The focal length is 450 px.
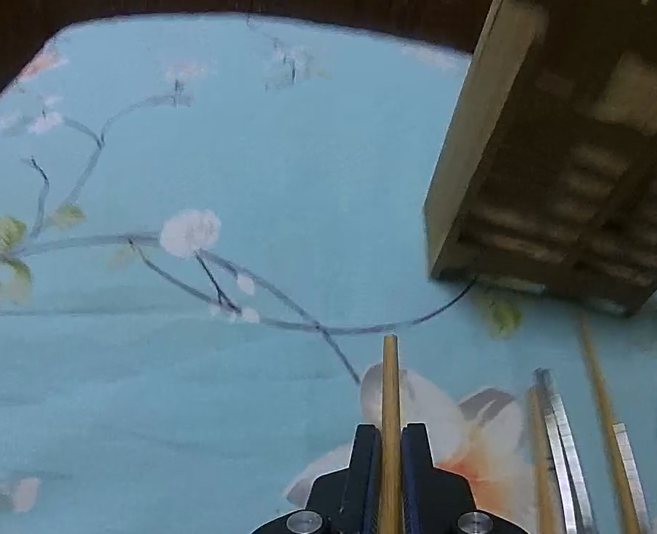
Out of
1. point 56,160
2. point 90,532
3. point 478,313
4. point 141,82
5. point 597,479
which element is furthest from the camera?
point 141,82

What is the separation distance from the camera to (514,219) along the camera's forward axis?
19.2 cm

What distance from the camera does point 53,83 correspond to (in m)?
0.309

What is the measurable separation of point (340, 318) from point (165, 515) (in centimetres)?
11.0

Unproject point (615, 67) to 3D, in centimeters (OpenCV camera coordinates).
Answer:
(10.3, -7.9, 13.1)

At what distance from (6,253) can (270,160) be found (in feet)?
0.531

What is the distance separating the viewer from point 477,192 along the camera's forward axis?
0.183 m

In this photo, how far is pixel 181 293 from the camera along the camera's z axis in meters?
0.193

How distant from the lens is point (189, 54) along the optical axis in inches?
13.95

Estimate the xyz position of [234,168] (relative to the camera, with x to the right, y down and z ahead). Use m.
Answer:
(-0.055, -0.058, 0.256)

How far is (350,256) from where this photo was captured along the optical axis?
0.224 metres

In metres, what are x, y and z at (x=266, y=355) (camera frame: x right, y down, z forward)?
(-0.026, 0.036, 0.180)

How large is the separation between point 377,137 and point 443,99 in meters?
0.108

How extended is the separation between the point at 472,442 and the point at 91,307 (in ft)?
0.573

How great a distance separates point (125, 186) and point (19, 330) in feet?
0.331

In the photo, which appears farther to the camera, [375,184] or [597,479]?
[375,184]

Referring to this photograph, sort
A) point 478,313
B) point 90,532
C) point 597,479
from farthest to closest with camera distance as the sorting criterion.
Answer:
point 478,313, point 597,479, point 90,532

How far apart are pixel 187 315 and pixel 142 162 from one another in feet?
0.384

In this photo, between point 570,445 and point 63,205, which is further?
point 63,205

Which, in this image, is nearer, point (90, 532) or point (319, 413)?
point (90, 532)

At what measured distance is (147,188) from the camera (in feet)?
0.770

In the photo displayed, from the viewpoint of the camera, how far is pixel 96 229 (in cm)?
21.1

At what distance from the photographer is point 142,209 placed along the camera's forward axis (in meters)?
0.224
